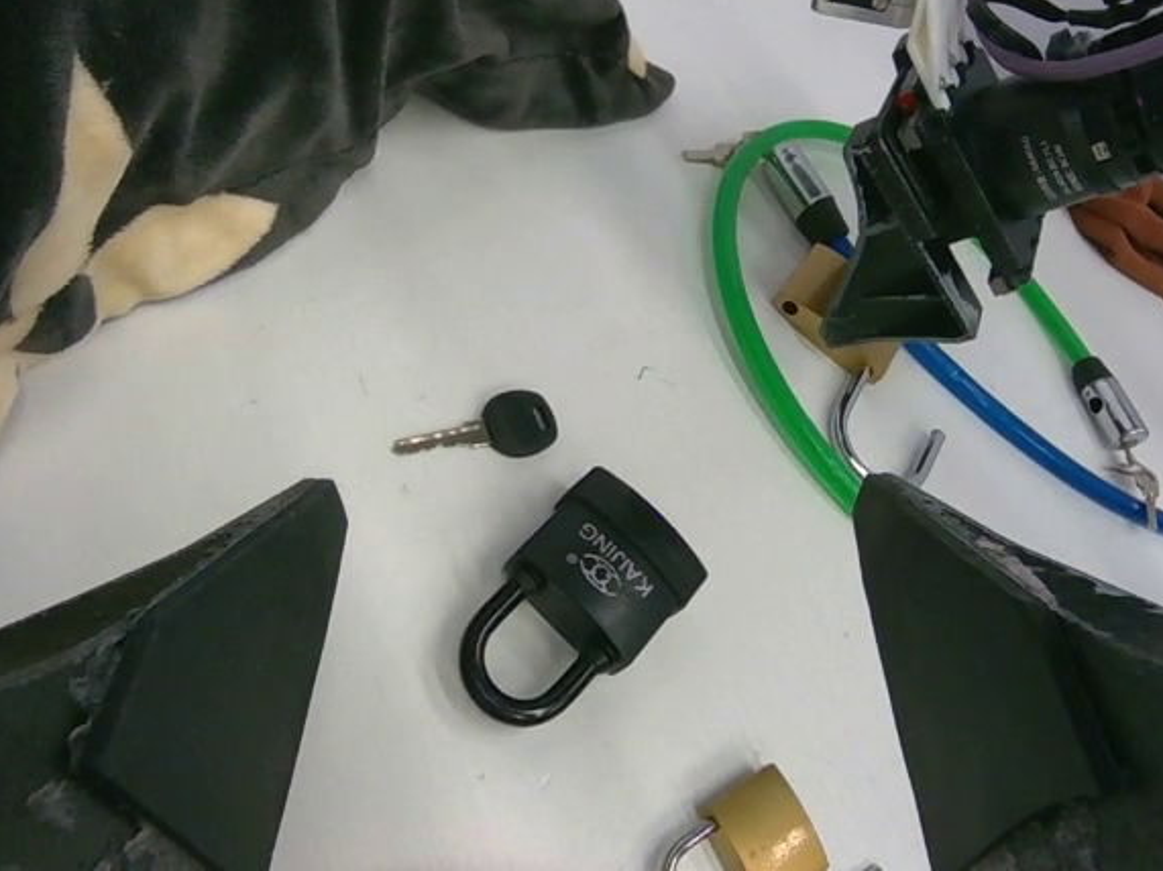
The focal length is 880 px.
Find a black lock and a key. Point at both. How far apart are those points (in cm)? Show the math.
Black lock: pixel (607, 574), depth ≈ 29.2 cm
Key: pixel (512, 428), depth ≈ 33.2 cm
Offset across the image ≈ 5.9 cm
Depth offset = 33.2 - 29.2 = 4.0 cm
Total distance = √(offset across the image² + depth offset²) = √(5.9² + 4.0²) = 7.1 cm
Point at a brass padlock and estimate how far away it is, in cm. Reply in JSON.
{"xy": [758, 829], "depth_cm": 28.1}
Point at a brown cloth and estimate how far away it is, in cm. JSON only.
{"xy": [1129, 228], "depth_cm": 65.7}
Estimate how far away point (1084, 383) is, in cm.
53.0
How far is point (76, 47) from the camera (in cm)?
19.7
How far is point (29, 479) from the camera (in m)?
0.253
